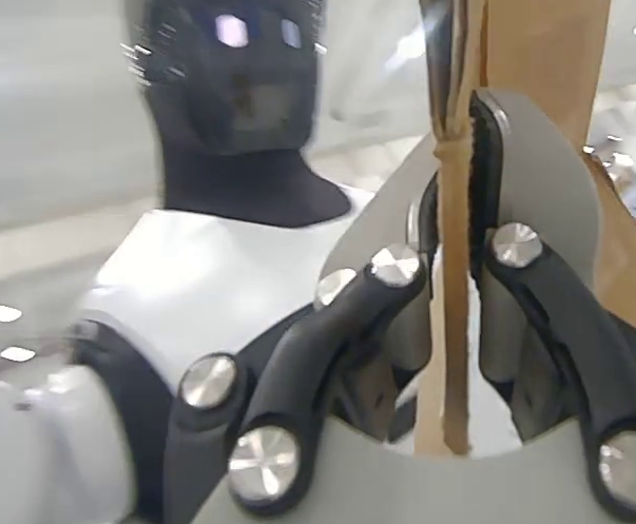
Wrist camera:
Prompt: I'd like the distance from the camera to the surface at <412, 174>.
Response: 0.3 feet

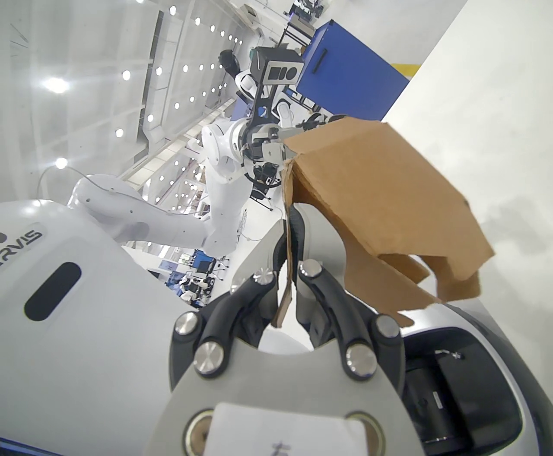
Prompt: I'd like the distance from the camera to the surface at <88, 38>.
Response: 9.9 feet

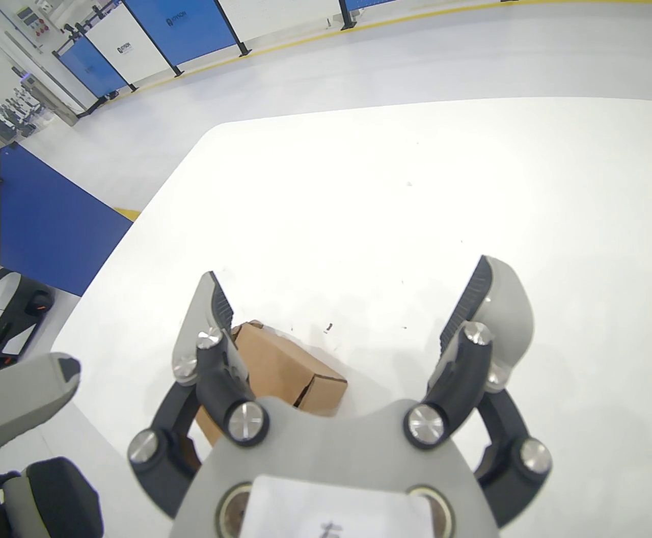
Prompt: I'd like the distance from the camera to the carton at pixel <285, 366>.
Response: 0.5 feet

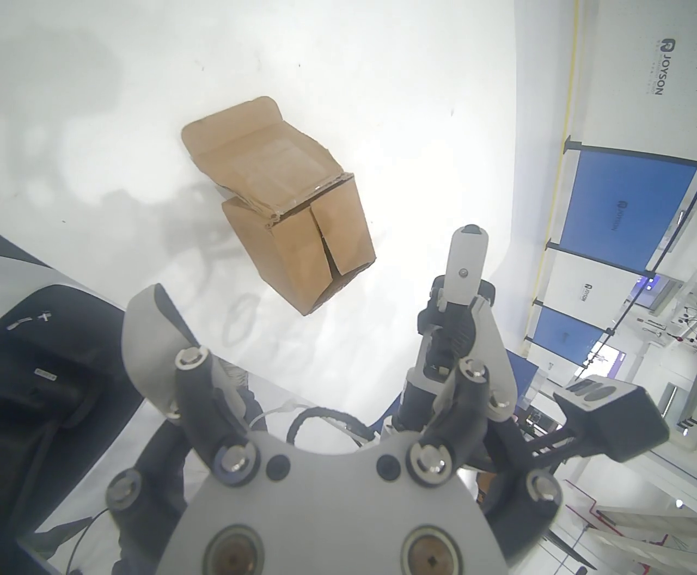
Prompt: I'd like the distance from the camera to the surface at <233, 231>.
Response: 0.7 feet

